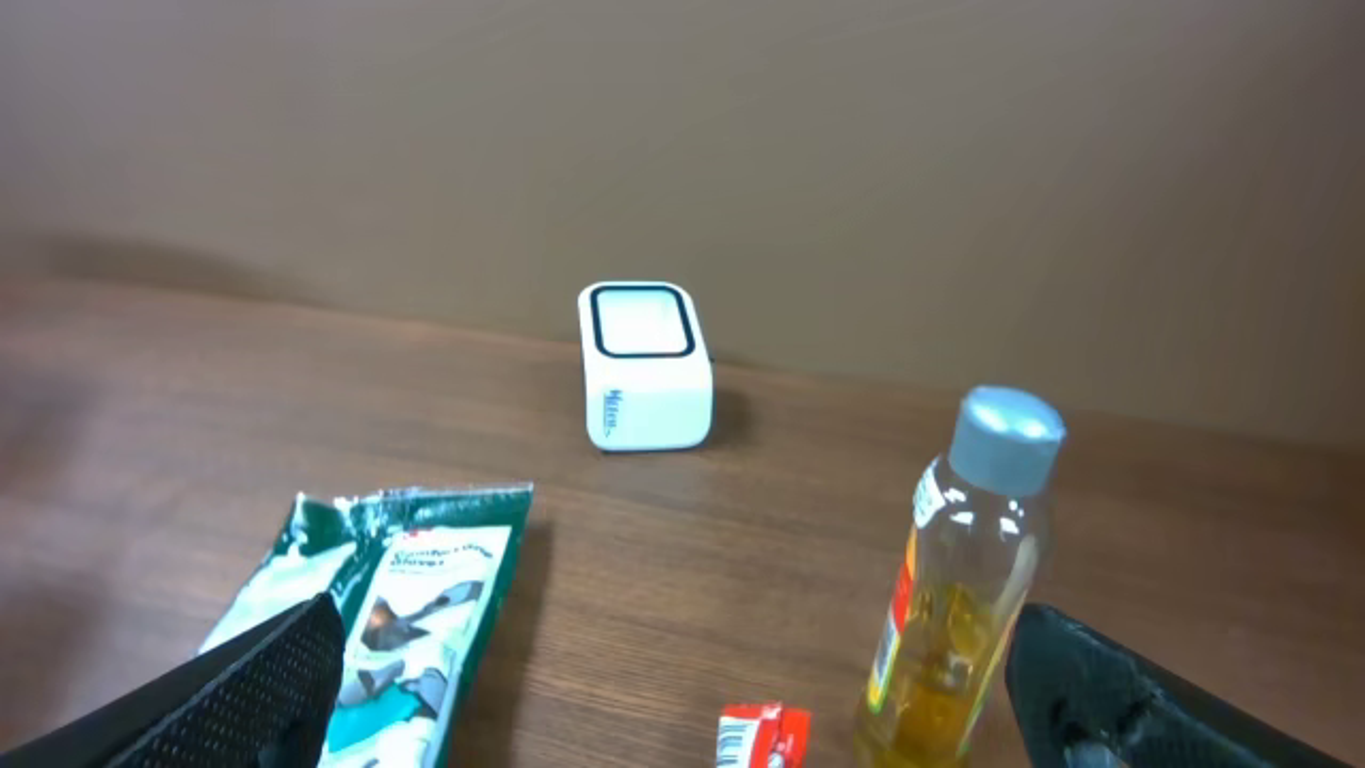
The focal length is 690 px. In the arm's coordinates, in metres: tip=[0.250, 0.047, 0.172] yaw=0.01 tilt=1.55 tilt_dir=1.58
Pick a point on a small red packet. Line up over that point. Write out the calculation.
Small red packet: pixel (764, 728)
Going straight down, the gripper lands: below the image
Error right in the image ≈ 0.043 m
Error up in the image ≈ 0.102 m
Image right, in the arm's axes = (cos(yaw), sin(yaw)) = (cos(0.01), sin(0.01)) = (1.000, 0.010)
Image up, in the arm's axes = (-sin(yaw), cos(yaw)) = (-0.010, 1.000)
Move = error right × image right + error up × image up = 0.043 × (1.000, 0.010) + 0.102 × (-0.010, 1.000) = (0.042, 0.102) m
Goal = tip + move = (0.250, 0.047) + (0.042, 0.102) = (0.292, 0.149) m
Distance to move = √(0.042² + 0.102²) = 0.110 m
Lined up before the move (within 0.02 m)? 0.110 ≥ 0.02, so no
